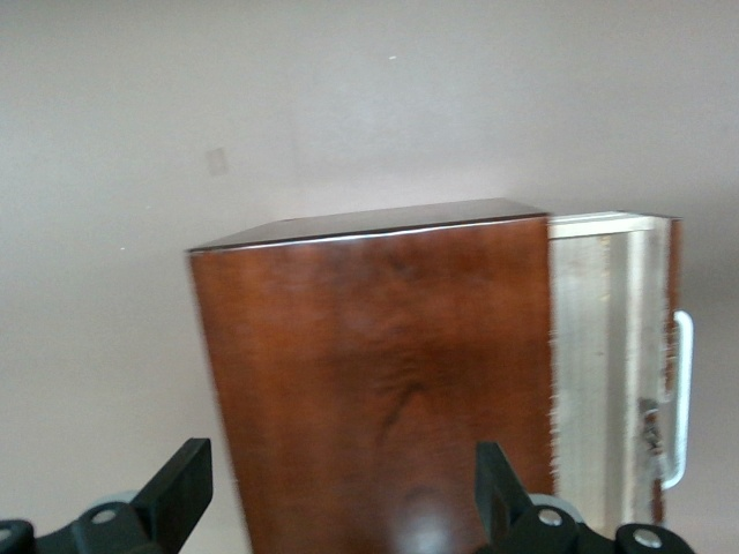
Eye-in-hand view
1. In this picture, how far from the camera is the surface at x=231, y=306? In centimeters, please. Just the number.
33.2
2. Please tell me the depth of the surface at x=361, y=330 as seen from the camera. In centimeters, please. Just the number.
32.5
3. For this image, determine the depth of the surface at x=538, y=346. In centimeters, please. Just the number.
31.4
